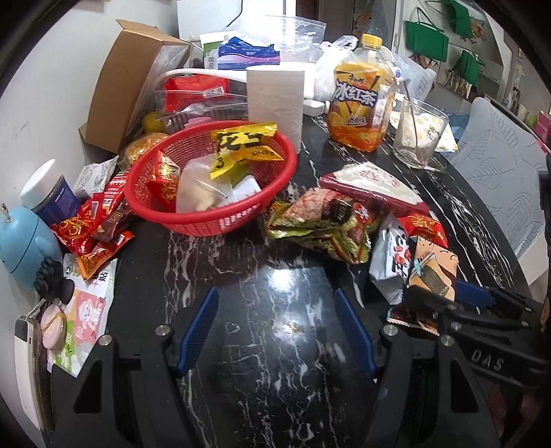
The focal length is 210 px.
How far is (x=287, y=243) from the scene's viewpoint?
7.89 inches

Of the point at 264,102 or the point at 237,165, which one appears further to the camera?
the point at 264,102

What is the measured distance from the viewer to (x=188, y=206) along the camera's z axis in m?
0.190

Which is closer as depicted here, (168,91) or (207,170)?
(207,170)

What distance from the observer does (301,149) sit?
310mm

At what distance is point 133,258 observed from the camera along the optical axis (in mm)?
184

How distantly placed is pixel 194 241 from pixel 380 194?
177 millimetres

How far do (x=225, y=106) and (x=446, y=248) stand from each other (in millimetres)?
402

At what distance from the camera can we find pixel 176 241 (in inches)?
7.85

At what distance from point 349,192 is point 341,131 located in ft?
0.650

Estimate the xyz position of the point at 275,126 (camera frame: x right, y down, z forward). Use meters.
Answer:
(0.001, -0.122, 0.222)

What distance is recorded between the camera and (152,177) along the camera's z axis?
19.5 cm

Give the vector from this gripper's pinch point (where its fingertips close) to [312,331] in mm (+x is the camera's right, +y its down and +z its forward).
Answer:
(30, 41, 19)

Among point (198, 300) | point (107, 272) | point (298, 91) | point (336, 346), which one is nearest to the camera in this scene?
point (198, 300)

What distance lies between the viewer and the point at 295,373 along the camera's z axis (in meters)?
0.129

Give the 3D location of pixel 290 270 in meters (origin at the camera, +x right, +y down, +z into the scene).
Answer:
(0.014, 0.033, 0.183)

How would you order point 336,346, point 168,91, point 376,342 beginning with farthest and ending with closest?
point 168,91, point 336,346, point 376,342

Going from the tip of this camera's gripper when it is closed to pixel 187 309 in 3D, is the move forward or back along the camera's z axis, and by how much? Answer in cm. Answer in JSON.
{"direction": "back", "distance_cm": 4.2}

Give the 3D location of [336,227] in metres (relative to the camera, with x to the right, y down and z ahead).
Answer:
(0.048, -0.004, 0.159)

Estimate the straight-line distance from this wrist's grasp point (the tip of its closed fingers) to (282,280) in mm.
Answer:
47

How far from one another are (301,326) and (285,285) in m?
0.038

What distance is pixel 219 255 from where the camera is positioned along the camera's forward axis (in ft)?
0.629

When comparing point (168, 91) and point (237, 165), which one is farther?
point (168, 91)

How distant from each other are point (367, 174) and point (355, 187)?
20 mm

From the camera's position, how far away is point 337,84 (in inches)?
9.97

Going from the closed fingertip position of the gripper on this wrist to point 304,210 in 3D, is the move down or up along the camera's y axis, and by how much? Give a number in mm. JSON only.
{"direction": "up", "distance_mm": 53}

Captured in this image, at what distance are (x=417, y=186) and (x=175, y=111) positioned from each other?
444mm
